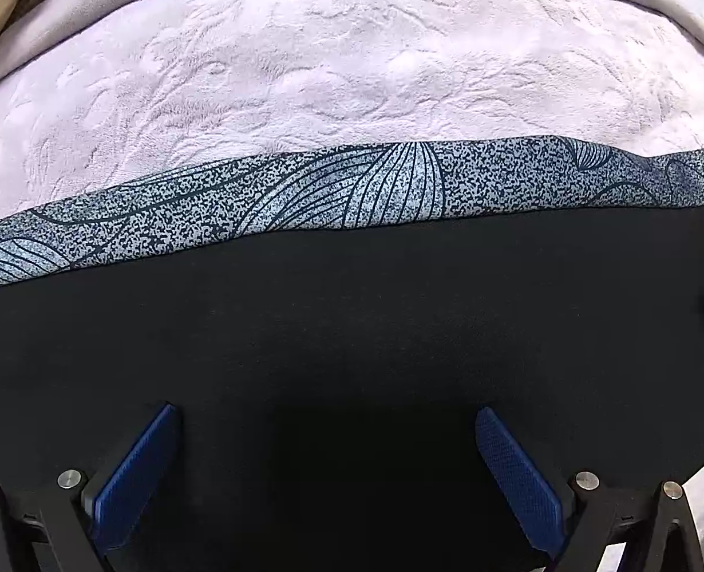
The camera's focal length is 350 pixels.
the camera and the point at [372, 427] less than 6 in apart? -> yes
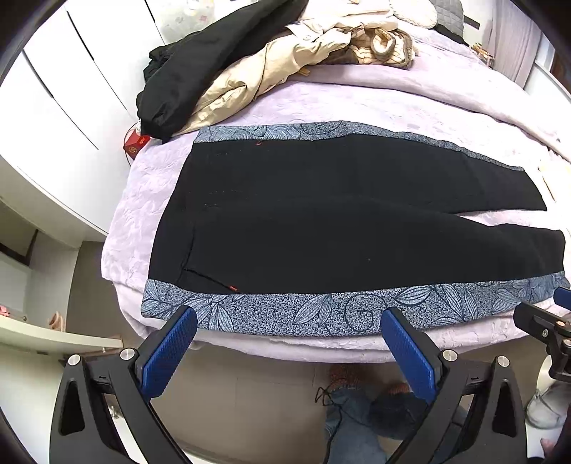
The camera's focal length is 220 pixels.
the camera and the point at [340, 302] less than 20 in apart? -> yes
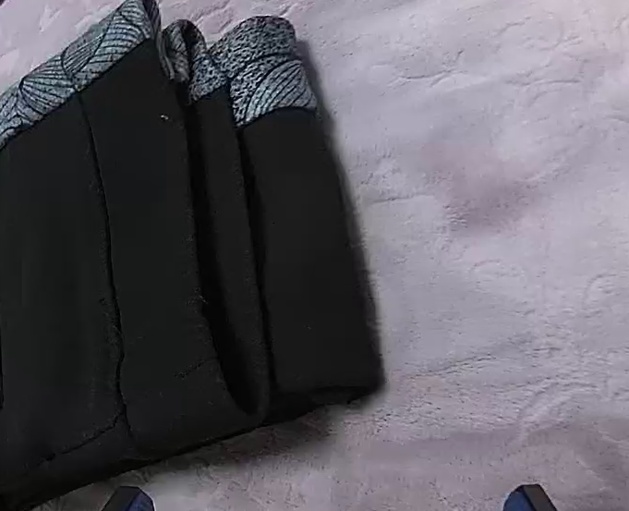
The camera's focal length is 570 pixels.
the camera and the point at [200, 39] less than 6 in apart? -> no
